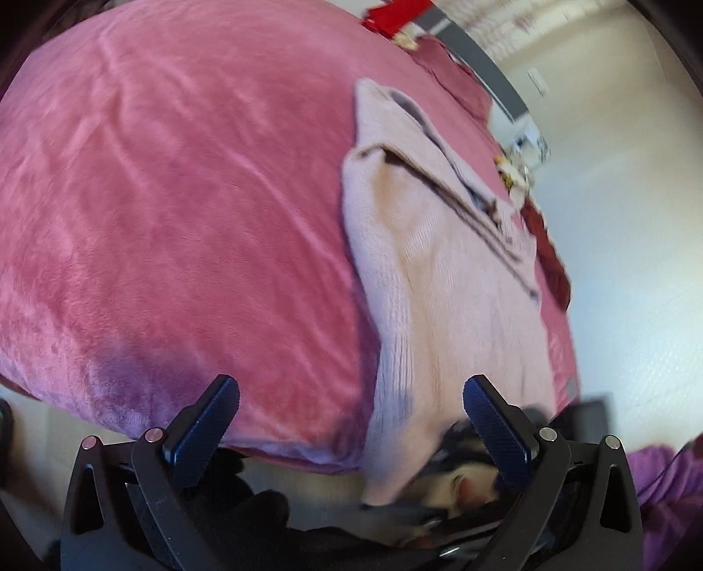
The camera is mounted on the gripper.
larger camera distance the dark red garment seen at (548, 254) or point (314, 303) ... the dark red garment seen at (548, 254)
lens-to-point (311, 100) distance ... 24 centimetres
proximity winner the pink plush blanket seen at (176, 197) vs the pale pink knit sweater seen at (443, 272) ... the pink plush blanket
